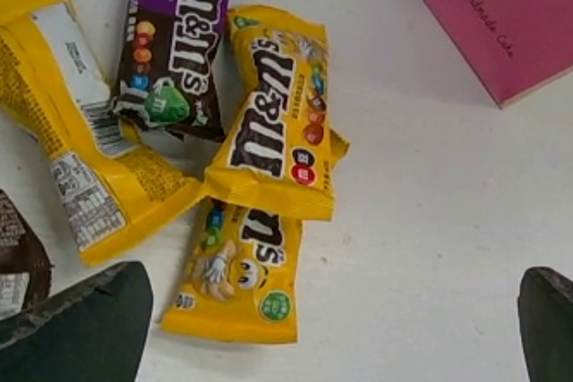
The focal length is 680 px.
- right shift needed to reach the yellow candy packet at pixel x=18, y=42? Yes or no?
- no
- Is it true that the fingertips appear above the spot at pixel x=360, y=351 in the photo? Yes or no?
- yes
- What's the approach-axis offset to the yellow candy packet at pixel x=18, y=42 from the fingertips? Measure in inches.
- ~6.4in
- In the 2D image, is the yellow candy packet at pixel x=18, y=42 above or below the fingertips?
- above
